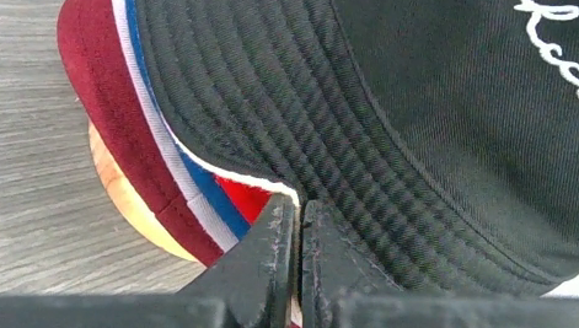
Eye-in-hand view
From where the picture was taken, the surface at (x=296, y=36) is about 14 cm away.
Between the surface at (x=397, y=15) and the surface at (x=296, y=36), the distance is 3 cm.
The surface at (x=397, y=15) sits 14 cm from the camera.
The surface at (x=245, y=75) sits 15 cm from the camera.
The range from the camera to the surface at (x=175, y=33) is 15 cm.
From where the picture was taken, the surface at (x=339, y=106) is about 14 cm away.
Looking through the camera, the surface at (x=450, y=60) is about 13 cm away.
